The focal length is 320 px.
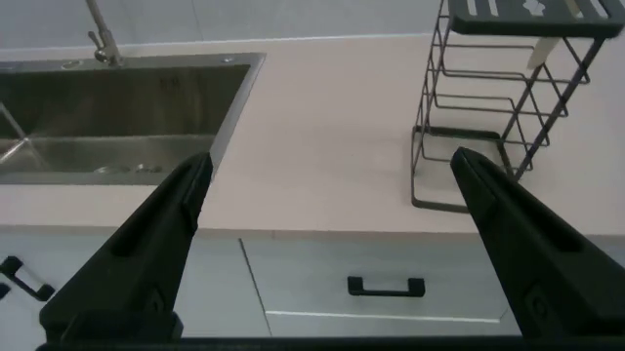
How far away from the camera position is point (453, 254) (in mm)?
360

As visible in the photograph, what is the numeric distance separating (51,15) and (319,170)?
793 millimetres

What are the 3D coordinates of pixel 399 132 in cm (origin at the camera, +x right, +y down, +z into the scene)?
(12.3, -6.5, 44.5)

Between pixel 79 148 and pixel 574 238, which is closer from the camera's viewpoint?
pixel 574 238

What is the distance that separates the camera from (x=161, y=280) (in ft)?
0.273

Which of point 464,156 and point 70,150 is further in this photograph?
point 70,150

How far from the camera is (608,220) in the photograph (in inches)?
12.41

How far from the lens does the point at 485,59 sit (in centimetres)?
62.4

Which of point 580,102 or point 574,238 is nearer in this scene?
point 574,238

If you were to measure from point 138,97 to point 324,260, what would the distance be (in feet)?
1.879

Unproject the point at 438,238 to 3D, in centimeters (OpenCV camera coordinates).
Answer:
(12.6, 5.9, 31.4)

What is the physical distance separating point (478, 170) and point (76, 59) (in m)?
0.877

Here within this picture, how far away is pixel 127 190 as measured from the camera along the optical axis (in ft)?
1.236

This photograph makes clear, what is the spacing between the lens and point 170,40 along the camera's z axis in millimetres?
754

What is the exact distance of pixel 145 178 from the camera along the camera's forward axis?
394 mm

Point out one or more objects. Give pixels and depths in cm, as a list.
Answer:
- black handle [386, 292]: 40.6 cm
- rack [528, 15]: 22.6 cm

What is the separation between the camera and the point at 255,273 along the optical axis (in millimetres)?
398

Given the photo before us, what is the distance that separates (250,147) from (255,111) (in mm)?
95
